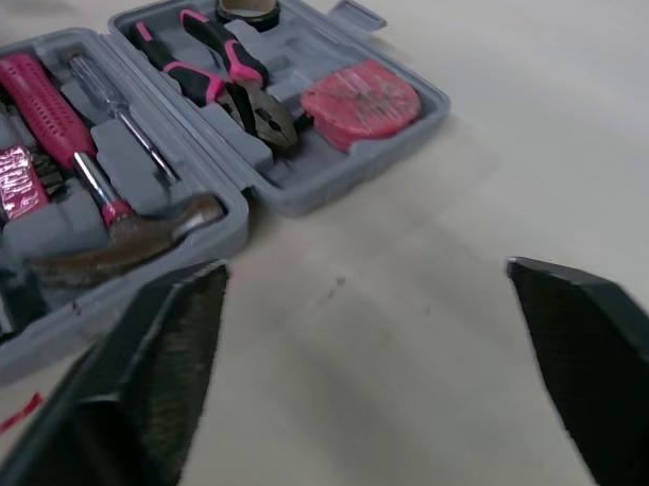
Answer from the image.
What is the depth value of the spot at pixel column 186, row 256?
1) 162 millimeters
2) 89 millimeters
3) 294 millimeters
1
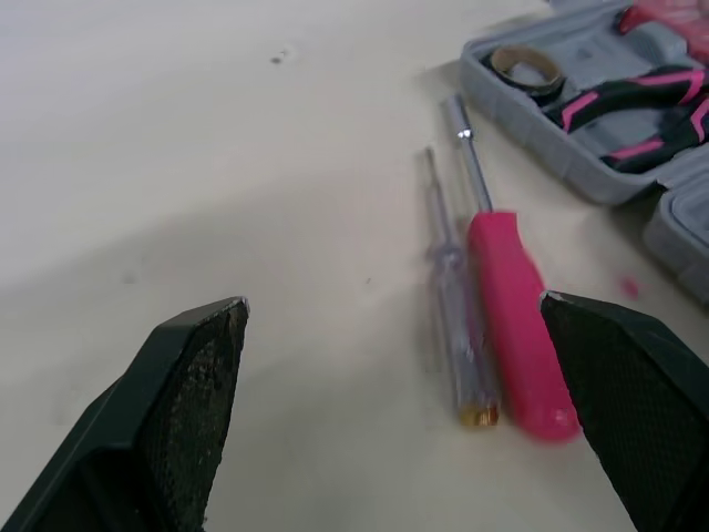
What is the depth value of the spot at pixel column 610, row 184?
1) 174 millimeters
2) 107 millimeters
1
